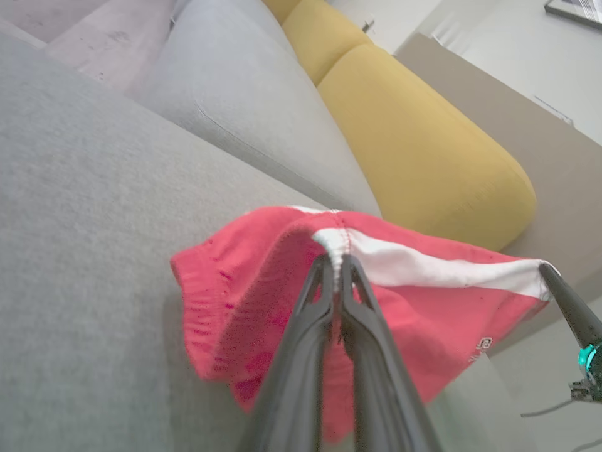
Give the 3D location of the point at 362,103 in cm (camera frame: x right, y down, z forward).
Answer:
(24.0, -47.9, 120.0)

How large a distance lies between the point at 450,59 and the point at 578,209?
0.95m

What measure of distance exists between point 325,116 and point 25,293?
1.00 meters

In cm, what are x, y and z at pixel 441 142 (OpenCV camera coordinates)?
(39.0, -23.4, 82.7)

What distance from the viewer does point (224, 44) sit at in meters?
0.78

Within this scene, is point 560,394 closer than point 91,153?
No

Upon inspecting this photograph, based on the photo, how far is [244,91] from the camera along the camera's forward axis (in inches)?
25.03

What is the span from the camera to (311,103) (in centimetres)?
99.6

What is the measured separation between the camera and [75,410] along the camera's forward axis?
0.13 metres

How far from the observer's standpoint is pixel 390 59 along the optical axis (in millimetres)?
1282

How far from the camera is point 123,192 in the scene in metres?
0.22

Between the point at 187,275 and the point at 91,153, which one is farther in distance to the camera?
the point at 91,153

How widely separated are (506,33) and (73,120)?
1974mm

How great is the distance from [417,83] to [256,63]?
59.4 cm

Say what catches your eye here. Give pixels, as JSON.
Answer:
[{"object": "pinched waistband", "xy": [334, 242]}]

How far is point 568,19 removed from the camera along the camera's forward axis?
1250mm

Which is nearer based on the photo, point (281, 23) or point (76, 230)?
point (76, 230)

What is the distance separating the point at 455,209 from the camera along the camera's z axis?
28.86 inches
